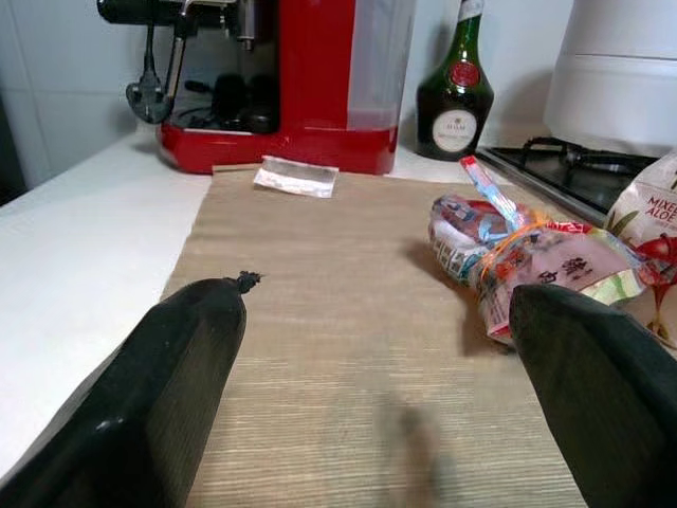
1. Distance of the spot at pixel (203, 440) relative to the spot at pixel (564, 404)?
Options: 3.1 cm | 6.8 cm
6.8 cm
2. What's the z-distance of the spot at pixel (360, 260) from the camera?
Options: 14.9 cm | 27.0 cm
27.0 cm
3. Quick one: the spot at pixel (569, 240) nearer the lens than the spot at pixel (584, 374)?
Options: Yes | No
No
4. Between the spot at pixel (133, 362) and the spot at pixel (360, 260), what's the distance?
Options: 21.3 cm | 95.0 cm | 35.0 cm | 57.7 cm
21.3 cm
5. the spot at pixel (241, 29) or the spot at pixel (133, 362) nearer to camera
Options: the spot at pixel (133, 362) | the spot at pixel (241, 29)
the spot at pixel (133, 362)
6. Tell me the distance from the viewpoint to the spot at pixel (203, 440).
Options: 14.6 cm | 8.0 cm | 2.3 cm | 4.3 cm
8.0 cm
7. Estimate the camera's range to the spot at pixel (564, 404).
Options: 16.8 cm | 8.1 cm
8.1 cm
